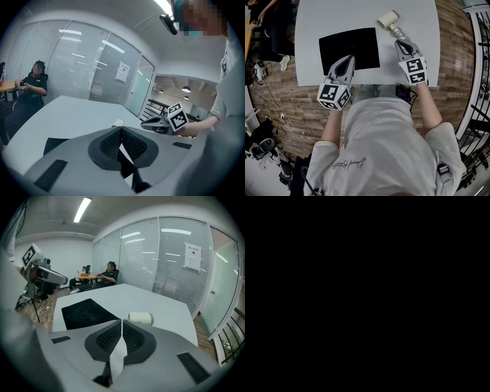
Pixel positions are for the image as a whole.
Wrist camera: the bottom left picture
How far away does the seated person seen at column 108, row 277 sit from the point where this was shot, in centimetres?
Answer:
133
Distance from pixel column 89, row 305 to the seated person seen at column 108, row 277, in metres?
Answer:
1.06
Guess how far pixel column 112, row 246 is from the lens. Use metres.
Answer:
1.61
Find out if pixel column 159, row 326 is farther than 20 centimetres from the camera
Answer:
Yes.
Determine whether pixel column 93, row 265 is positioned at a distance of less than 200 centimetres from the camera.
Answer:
No.
